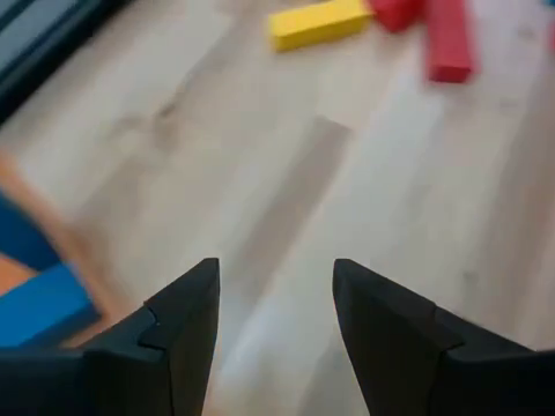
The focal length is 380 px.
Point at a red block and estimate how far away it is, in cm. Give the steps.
Pixel: (450, 56)
Edges: (427, 42), (472, 40)
Size in pixels = sqrt((472 - 427)^2 + (42 - 40)^2) = 45 px
Physical size: about 3.1 cm
Depth = focal length * physical size / size in pixels = 380 * 3.1 / 45 = 26.2 cm
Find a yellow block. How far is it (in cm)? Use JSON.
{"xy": [324, 22], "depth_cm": 28.0}
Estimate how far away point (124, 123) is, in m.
0.27
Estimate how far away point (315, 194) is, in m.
0.24
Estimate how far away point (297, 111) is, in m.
0.27
